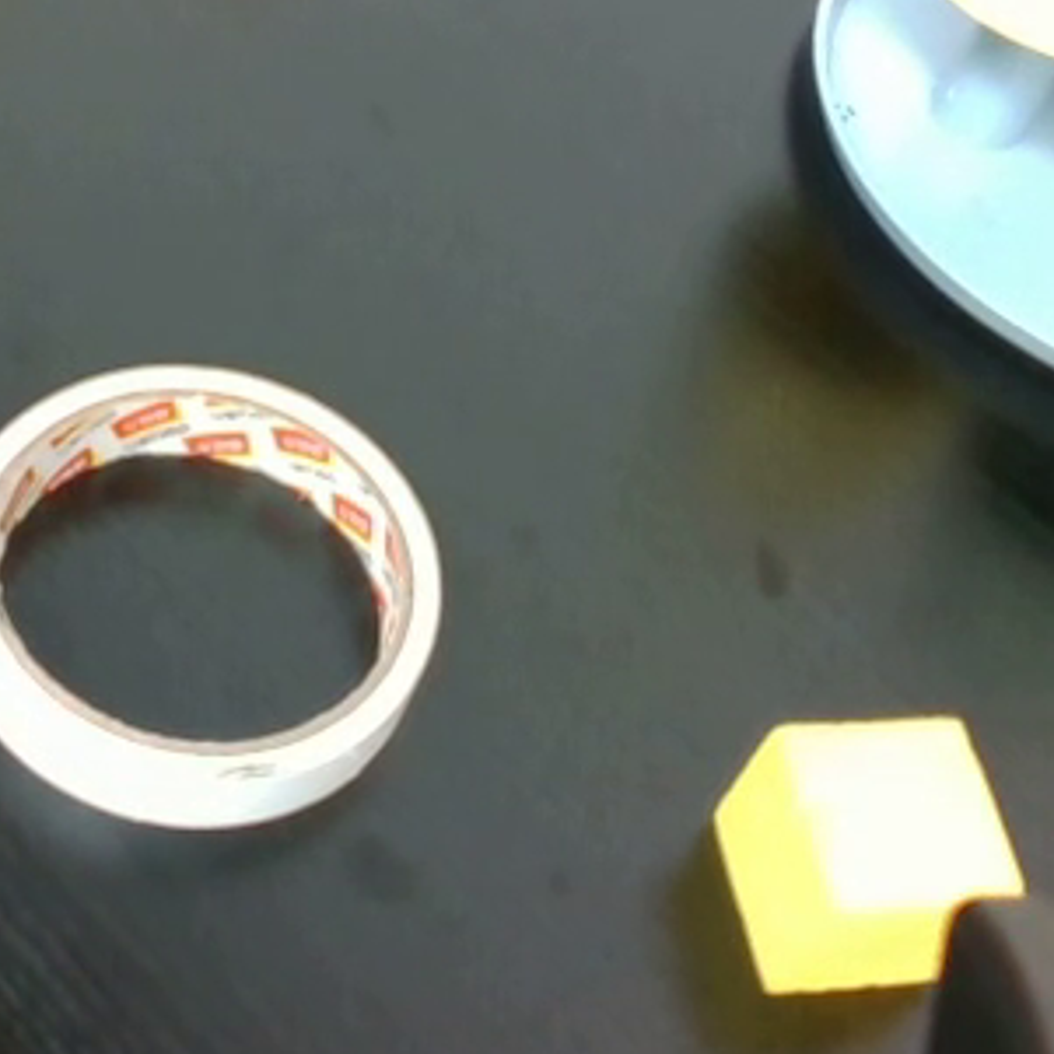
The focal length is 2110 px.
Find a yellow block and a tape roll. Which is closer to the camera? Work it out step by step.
Yellow block: at (866, 852), depth ≈ 34.3 cm
Tape roll: at (190, 597), depth ≈ 38.7 cm
Depths: 34.3 < 38.7
Closer: yellow block
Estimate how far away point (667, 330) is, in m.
0.444
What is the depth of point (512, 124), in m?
0.472
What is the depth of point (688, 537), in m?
0.414
